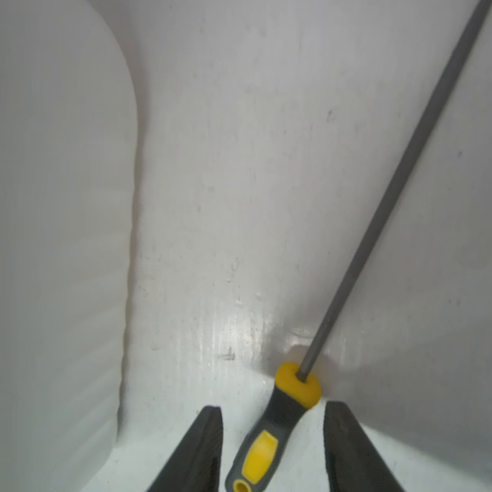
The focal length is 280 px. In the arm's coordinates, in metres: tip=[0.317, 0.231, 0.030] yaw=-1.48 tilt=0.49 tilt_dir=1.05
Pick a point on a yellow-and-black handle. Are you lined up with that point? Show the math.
Yellow-and-black handle: pixel (297, 395)
Spot straight below the gripper: (265, 381)
Error right in the picture: about 0.015 m
Error up in the picture: about 0.006 m, after correcting for the viewing angle (in raw pixels, the point is below the landing spot)
Picture right, in the arm's axes = (cos(yaw), sin(yaw)) = (cos(-1.48), sin(-1.48)) = (0.091, -0.996)
Picture up, in the arm's axes = (-sin(yaw), cos(yaw)) = (0.996, 0.091)
Move = error right * picture right + error up * picture up = 0.015 * (0.091, -0.996) + 0.006 * (0.996, 0.091) = (0.007, -0.014) m
New position = tip + move = (0.317, 0.231) + (0.007, -0.014) = (0.324, 0.217) m
Distance to move = sqrt(0.007^2 + (-0.014)^2) = 0.016 m
Lined up (within 0.02 m)? 0.016 < 0.02, so yes
